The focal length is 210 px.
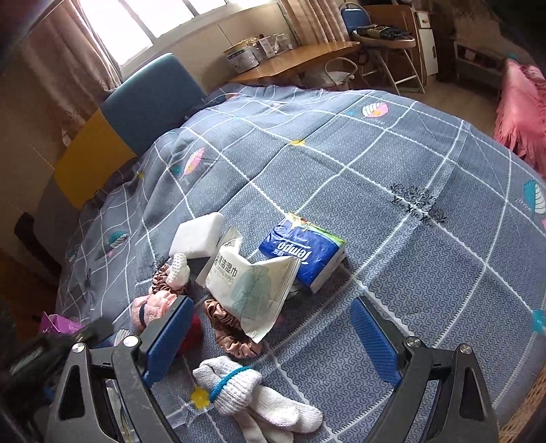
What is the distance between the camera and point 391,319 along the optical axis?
149 millimetres

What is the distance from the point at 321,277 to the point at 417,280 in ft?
0.30

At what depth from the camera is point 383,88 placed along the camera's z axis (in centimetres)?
106.6

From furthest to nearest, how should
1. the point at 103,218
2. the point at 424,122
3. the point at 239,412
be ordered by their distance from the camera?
the point at 103,218 > the point at 424,122 > the point at 239,412

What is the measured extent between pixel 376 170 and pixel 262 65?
38.06 inches

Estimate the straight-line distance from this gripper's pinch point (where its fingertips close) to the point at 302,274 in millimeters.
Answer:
56

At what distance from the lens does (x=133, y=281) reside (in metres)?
0.32

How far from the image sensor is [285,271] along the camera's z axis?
0.18 meters

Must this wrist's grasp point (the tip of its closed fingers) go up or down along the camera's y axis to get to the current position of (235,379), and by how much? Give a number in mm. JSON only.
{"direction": "down", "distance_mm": 77}

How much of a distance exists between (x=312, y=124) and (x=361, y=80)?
2.557ft

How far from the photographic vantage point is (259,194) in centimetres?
29.2

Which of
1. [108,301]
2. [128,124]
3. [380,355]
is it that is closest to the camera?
[380,355]

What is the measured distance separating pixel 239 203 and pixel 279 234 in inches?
4.47

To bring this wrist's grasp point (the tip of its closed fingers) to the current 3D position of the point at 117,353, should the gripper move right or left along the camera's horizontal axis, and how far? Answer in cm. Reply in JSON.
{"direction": "left", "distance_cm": 6.2}

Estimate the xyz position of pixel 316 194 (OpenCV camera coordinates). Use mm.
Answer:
(55, -53, 250)

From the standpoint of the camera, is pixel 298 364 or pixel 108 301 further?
pixel 108 301

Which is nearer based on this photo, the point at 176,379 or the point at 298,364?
the point at 298,364

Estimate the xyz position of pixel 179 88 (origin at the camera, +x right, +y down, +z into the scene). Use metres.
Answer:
(-0.366, -0.597, 0.618)

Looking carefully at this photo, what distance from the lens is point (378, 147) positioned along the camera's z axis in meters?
0.25

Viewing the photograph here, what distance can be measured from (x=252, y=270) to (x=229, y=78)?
46.02 inches

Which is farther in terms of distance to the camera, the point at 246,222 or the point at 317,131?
the point at 317,131

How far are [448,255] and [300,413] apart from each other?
19.6 centimetres

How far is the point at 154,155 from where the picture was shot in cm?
48.2

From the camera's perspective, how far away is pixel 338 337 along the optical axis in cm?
16.1

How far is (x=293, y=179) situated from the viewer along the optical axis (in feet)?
0.91

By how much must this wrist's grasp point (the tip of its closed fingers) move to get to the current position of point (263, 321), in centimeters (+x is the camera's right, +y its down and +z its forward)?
(-0.8, 3.8, 4.9)

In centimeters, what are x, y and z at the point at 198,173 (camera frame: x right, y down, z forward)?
(-13.9, -12.2, 37.0)
